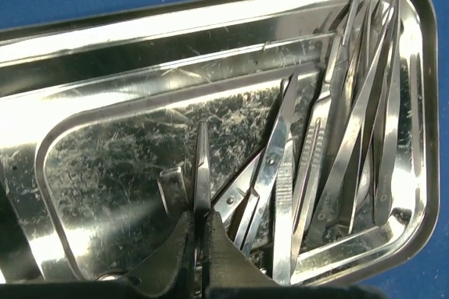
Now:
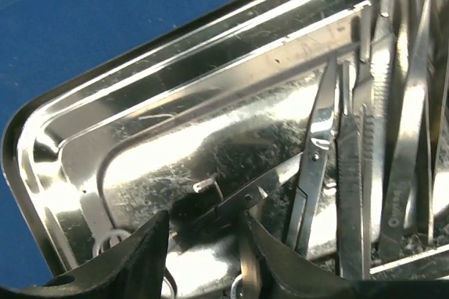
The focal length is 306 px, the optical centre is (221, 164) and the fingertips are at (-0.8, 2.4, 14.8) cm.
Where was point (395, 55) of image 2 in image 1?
[345, 80]
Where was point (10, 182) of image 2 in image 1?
out of view
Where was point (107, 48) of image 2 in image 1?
[75, 0]
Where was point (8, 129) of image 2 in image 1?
out of view
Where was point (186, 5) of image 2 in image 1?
out of view
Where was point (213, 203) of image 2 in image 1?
[175, 192]
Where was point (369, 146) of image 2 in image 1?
[317, 154]
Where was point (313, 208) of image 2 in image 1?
[263, 206]
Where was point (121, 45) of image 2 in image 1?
[95, 2]
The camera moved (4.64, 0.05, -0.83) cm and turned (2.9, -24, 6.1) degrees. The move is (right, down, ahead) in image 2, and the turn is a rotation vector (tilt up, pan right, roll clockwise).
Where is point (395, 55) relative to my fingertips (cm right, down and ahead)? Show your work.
Same point in image 1: (345, 80)
Lens distortion: small
Corrected for the turn = (345, 80) rotated by (-2.9, 24, -6.1) degrees = (520, 48)
Parallax in x = 520 − 395 = 125 px
Pixels from centre = 520 − 221 = 299 px
Depth = (focal length × move right − pixels from centre × move ahead) ÷ parallax = (306 × 4.64 − 299 × (-0.83)) ÷ 125 = (1419.84 − (-248.17)) ÷ 125 = 1668.01 ÷ 125 = 13.3 cm
Right of the camera = (x − centre x) × depth ÷ focal length = (395 − 221) × 13.3 ÷ 306 = 7.6 cm
Down from the camera = (y − centre y) × depth ÷ focal length = (55 − 164) × 13.3 ÷ 306 = -4.7 cm
Offset = (right, down, depth) − fingertips = (7.6, -4.7, 13.3) − (-0.8, 2.4, 14.8) = (8.4, -7.1, -1.5) cm
Would the fingertips close on that exact spot? no
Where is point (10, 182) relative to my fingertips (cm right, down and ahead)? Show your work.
Same point in image 1: out of view, so can't triangulate
Depth by eye ≈ 16.1 cm
Right of the camera = (x − centre x) × depth ÷ focal length = (10 − 221) × 16.1 ÷ 306 = -11.1 cm
Down from the camera = (y − centre y) × depth ÷ focal length = (182 − 164) × 16.1 ÷ 306 = 0.9 cm
Offset = (right, down, depth) − fingertips = (-11.1, 0.9, 16.1) − (-0.8, 2.4, 14.8) = (-10.3, -1.5, 1.3) cm
Would the fingertips close on that exact spot? no
